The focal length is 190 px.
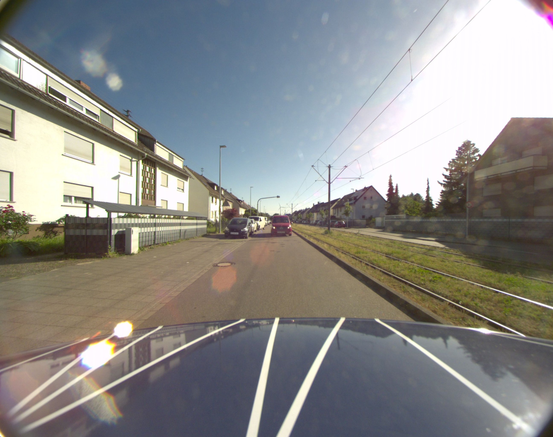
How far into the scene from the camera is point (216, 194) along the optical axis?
118 feet

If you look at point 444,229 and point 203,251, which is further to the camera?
point 444,229

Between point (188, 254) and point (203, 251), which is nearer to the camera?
point (188, 254)

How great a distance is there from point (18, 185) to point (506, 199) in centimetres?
3713

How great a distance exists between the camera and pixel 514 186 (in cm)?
1941

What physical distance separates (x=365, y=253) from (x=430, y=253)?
3480 millimetres

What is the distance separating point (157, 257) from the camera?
770 centimetres

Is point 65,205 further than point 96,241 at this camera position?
Yes

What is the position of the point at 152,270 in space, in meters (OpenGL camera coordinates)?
(-3.89, -1.55, -6.01)

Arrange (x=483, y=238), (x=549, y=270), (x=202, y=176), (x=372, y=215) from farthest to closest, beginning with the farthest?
(x=372, y=215), (x=202, y=176), (x=483, y=238), (x=549, y=270)

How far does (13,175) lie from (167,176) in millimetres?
12440

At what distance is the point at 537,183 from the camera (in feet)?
58.1

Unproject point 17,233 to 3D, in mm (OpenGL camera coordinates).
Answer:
(-10908, -527, -8154)

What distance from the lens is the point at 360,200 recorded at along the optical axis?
186 feet

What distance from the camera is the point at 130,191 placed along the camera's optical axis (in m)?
15.4

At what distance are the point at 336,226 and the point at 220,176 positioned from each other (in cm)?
3118

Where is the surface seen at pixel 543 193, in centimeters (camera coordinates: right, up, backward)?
(2355, 237, -1718)

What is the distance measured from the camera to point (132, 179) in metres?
15.6

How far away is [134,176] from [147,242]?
10.3 meters

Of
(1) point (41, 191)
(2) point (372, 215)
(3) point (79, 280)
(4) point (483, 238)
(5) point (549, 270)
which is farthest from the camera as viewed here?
(2) point (372, 215)

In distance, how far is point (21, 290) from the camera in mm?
4023

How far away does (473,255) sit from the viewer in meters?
10.0

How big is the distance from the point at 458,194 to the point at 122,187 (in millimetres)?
56010
